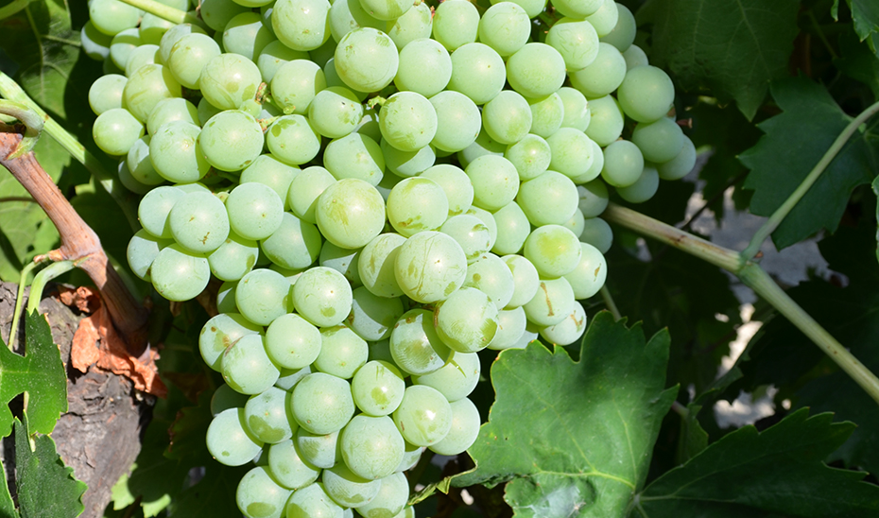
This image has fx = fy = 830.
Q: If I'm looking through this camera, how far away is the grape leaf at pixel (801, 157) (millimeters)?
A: I'd say 271 mm.
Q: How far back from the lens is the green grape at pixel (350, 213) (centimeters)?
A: The camera is 18.8 cm from the green grape at pixel (350, 213).
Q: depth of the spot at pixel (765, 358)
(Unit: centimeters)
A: About 30.2 cm.
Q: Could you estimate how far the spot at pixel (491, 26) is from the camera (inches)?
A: Somewhere near 8.4 in.
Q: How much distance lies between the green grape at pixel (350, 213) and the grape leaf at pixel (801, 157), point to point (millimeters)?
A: Approximately 163 mm.
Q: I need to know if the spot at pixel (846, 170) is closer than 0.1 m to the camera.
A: no
